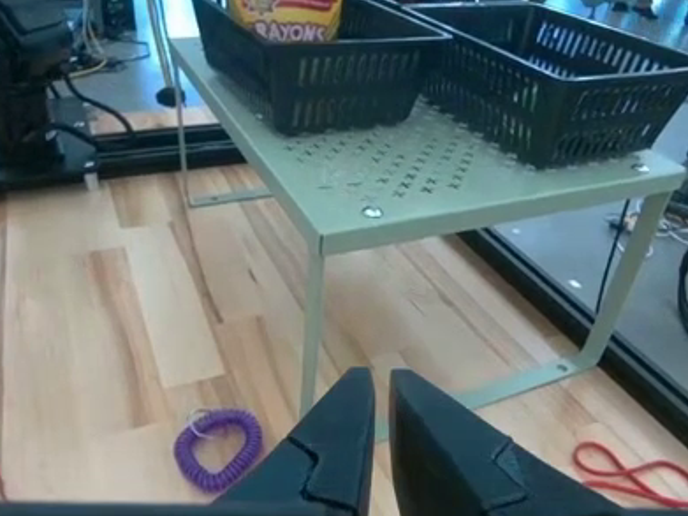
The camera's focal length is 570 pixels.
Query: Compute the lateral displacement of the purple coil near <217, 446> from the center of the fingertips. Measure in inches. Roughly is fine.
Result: Best guess: 3 inches left.
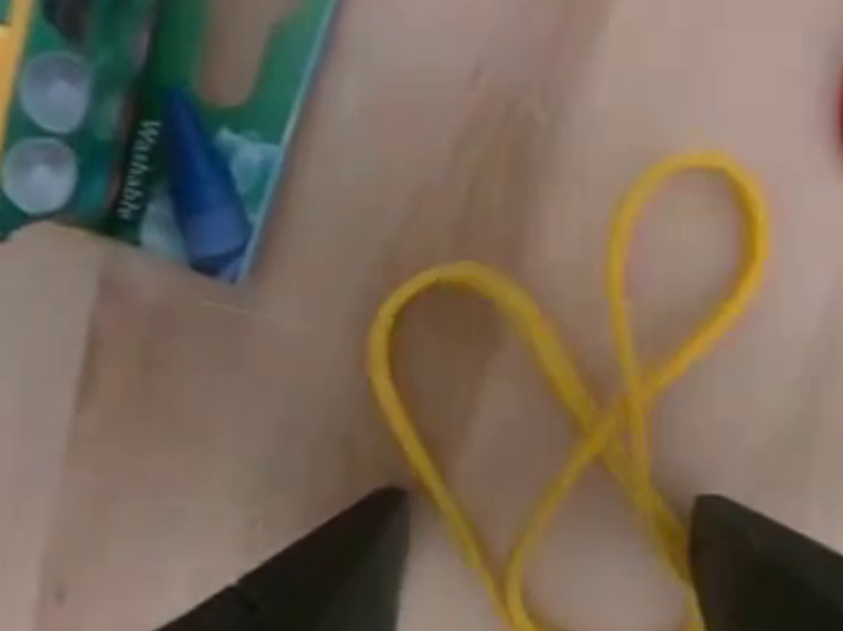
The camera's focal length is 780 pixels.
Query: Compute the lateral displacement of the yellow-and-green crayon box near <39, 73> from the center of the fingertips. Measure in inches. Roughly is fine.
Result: Best guess: 2 inches left.
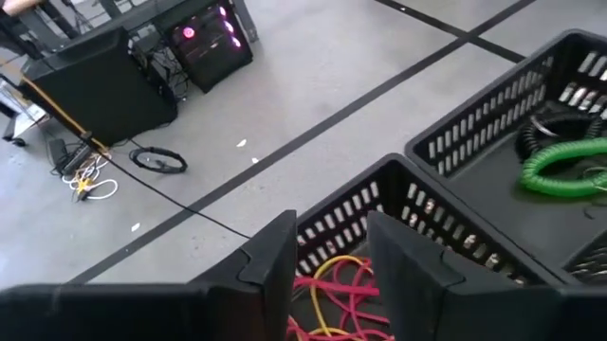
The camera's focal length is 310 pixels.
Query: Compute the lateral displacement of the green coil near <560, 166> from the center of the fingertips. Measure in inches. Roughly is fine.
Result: Best guess: 6 inches right.
